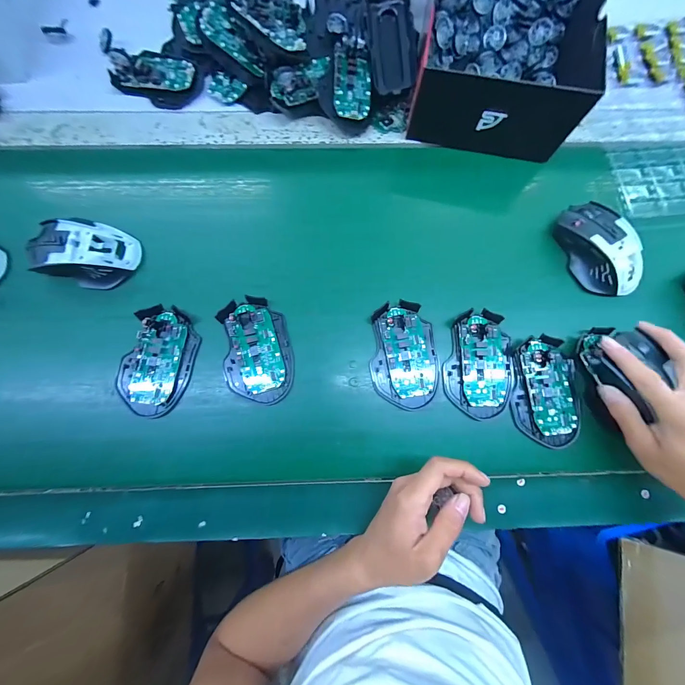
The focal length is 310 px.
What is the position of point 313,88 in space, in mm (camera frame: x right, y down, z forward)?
(-36, -317, 383)

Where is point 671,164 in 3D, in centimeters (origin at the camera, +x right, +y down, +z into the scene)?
(41.7, -22.6, 38.8)

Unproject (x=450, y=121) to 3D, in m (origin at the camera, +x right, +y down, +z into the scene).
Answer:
(0.128, -0.262, 0.364)

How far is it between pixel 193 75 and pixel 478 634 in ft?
2.448

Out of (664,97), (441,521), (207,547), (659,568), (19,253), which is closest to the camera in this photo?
(441,521)

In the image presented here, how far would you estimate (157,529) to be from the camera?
308 mm

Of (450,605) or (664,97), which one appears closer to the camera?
(450,605)

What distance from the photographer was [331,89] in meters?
0.373

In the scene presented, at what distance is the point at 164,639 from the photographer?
473 millimetres

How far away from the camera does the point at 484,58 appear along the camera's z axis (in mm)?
404

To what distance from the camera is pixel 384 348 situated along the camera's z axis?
0.335m

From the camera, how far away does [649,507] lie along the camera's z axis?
32.1 centimetres

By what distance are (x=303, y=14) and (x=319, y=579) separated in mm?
664

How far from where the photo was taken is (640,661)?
1.532ft

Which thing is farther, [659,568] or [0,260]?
[659,568]

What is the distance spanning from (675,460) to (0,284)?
2.317 feet

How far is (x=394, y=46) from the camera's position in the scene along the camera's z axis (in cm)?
38.5

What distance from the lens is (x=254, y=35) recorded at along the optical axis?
1.176 ft

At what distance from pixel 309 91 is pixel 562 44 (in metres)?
0.337

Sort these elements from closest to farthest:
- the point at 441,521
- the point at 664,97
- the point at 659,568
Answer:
the point at 441,521
the point at 664,97
the point at 659,568

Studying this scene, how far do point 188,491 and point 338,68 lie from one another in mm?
517

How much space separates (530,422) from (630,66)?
19.90 inches

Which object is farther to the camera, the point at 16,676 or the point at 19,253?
the point at 19,253
